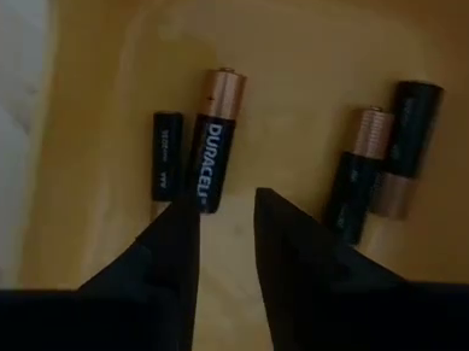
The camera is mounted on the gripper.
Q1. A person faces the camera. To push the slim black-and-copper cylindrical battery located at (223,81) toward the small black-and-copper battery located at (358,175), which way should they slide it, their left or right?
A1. left

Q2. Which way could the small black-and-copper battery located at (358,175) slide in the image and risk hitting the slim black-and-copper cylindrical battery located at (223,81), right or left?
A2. left

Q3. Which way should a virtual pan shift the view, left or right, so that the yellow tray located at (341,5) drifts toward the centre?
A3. right

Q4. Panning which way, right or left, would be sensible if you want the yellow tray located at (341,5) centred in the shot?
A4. right

